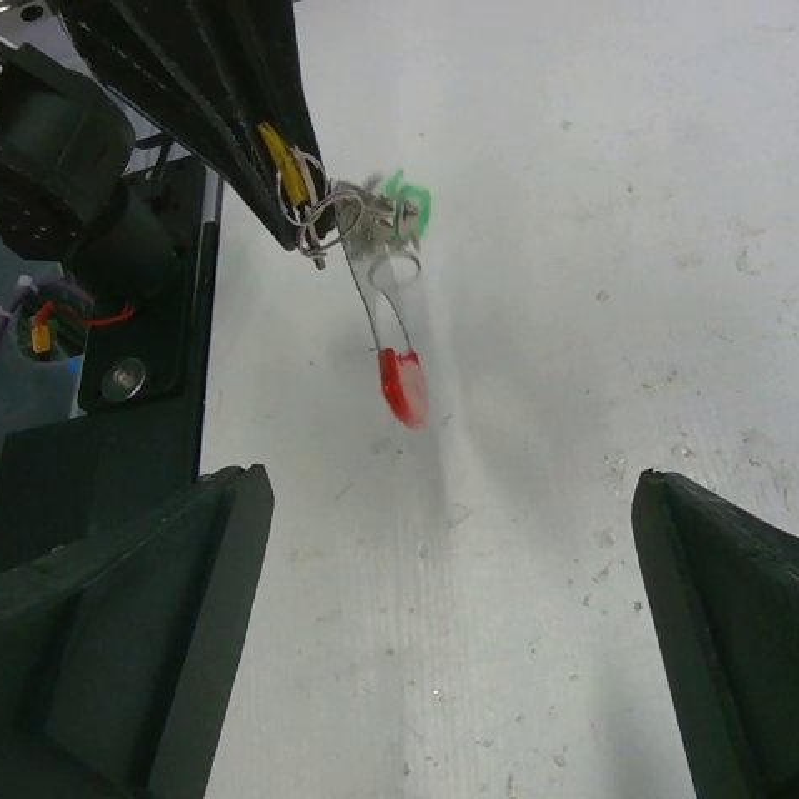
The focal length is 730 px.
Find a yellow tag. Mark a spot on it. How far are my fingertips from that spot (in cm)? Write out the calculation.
Where the fingertips would meet: pixel (449, 487), depth ≈ 14.9 cm
Yellow tag: pixel (280, 153), depth ≈ 18.4 cm
Ahead = object depth - fingertip depth = 18.4 - 14.9 = 3.5 cm
Right of the fingertips ≈ -4.4 cm
Down from the fingertips ≈ -8.0 cm
Distance = sqrt(ahead^2 + right^2 + down^2) = sqrt(3.5^2 + (-4.4)^2 + (-8.0)^2) = 9.8 cm
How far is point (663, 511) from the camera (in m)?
0.126
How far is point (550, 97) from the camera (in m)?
0.478
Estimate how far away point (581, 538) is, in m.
0.338
